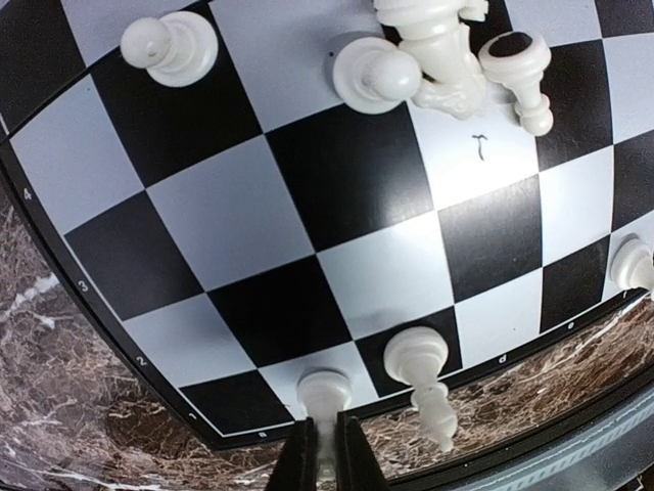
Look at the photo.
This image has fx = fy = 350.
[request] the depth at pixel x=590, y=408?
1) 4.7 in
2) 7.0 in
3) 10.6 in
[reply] 2
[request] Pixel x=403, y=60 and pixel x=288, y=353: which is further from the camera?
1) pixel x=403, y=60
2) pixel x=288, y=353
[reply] 2
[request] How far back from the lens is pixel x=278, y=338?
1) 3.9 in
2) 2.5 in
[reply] 1
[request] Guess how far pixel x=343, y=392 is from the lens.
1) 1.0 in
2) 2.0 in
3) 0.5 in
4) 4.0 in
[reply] 4
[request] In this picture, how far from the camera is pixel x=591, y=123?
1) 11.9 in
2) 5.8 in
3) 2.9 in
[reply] 3
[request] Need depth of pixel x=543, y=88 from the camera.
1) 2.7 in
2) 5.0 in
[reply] 1
